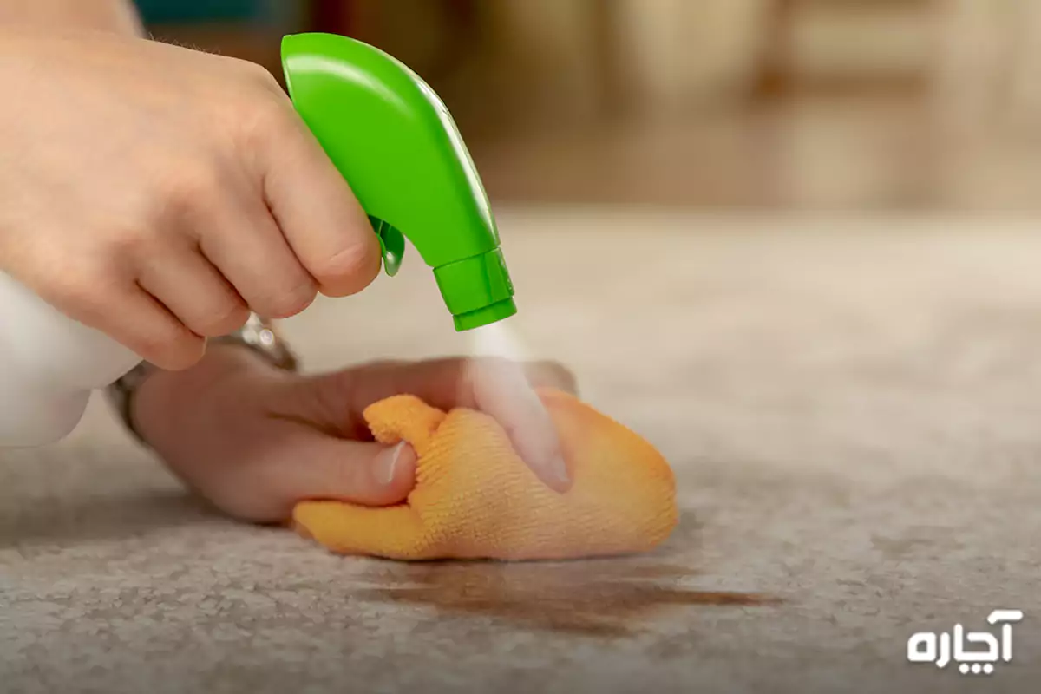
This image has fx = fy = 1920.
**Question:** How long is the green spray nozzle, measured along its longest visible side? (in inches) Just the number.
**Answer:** 4.0

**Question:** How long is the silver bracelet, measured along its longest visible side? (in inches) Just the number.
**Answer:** 2.8

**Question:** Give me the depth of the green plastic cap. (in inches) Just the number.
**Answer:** 22.8

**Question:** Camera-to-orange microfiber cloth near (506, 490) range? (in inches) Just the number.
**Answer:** 24.4

